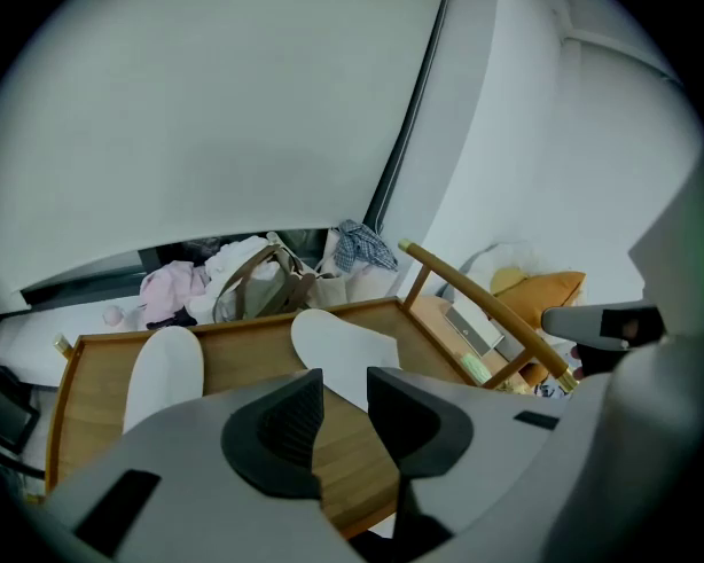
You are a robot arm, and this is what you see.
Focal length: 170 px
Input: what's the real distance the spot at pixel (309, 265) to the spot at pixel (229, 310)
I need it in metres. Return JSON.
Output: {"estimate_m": 0.438}
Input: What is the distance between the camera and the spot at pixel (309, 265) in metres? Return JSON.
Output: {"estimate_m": 0.809}
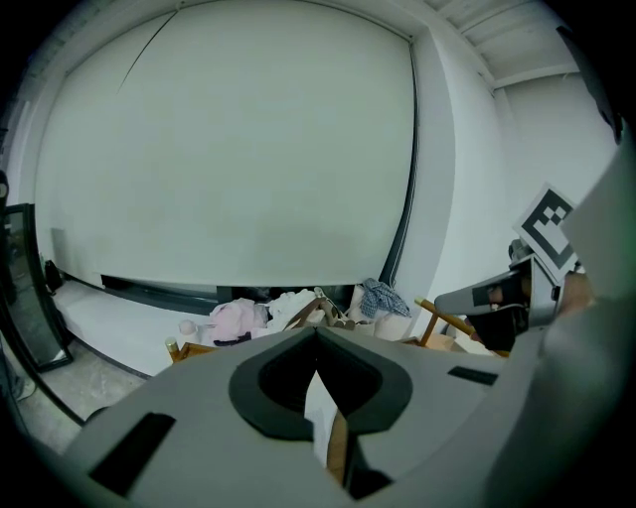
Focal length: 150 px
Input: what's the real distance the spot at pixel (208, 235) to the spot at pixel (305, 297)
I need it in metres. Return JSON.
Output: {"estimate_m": 0.488}
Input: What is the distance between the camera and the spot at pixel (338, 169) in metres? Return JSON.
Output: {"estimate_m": 0.598}
